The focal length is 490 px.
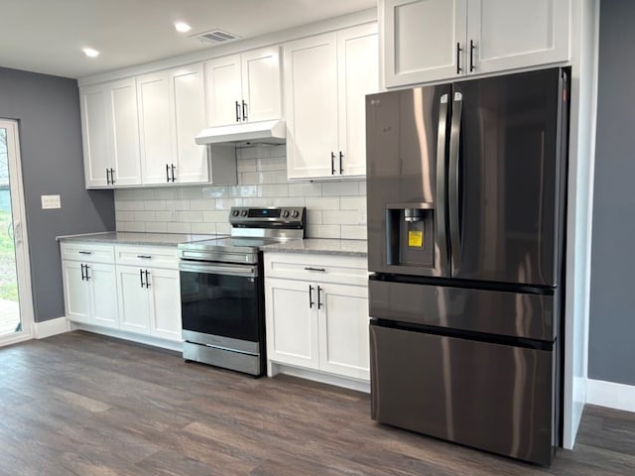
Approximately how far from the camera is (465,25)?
93.4 inches

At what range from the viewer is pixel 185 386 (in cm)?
334

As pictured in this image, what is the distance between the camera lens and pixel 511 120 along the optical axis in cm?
213

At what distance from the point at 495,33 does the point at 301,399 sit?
7.69ft

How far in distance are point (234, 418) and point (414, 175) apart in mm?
1733

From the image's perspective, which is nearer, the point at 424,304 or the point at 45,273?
the point at 424,304

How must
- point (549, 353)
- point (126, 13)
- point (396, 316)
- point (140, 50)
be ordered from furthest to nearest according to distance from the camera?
point (140, 50) > point (126, 13) > point (396, 316) > point (549, 353)

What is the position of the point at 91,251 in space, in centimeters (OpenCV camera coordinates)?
(-206, 12, 444)

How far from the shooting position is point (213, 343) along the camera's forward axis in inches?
142

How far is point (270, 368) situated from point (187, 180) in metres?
1.77

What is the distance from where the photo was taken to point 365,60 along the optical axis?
3150 mm

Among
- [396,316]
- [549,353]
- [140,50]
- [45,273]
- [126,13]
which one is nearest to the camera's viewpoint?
[549,353]

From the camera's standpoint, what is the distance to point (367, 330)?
2.97 metres

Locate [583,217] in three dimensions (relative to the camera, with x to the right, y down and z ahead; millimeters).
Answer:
(1397, -107, 2549)

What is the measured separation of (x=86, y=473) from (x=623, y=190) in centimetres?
318

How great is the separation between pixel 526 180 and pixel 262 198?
2431 mm

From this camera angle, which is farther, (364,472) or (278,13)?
(278,13)

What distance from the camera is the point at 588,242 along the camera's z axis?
9.17ft

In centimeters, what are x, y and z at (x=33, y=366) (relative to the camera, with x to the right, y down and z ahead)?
(-223, 101, 381)

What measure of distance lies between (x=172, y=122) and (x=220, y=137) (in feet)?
2.39

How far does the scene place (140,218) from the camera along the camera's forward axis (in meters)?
4.97

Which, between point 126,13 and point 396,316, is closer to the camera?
point 396,316

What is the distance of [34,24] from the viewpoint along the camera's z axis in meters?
3.20
